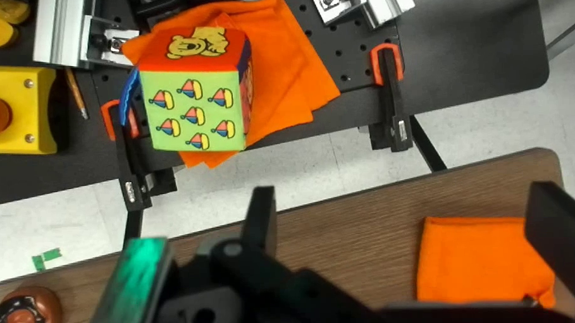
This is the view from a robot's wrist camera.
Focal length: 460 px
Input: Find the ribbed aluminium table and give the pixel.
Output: I can't tell, because I don't see any ribbed aluminium table.
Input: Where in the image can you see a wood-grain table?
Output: [352, 233]
